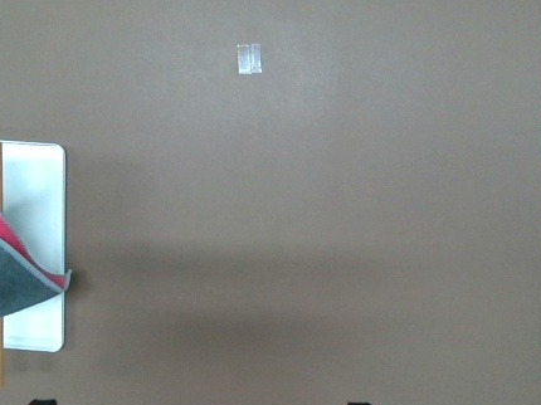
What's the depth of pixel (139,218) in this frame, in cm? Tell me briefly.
Pixel (139,218) is at a depth of 54.0 centimetres.

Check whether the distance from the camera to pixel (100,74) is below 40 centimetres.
no

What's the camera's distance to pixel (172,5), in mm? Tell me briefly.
Looking through the camera, pixel (172,5) is about 520 millimetres away.

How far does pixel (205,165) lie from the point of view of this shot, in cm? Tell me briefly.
Looking through the camera, pixel (205,165) is about 53.8 centimetres away.

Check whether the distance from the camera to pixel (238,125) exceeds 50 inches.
no

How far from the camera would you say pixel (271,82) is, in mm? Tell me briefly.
The camera is separated from pixel (271,82) by 533 millimetres.

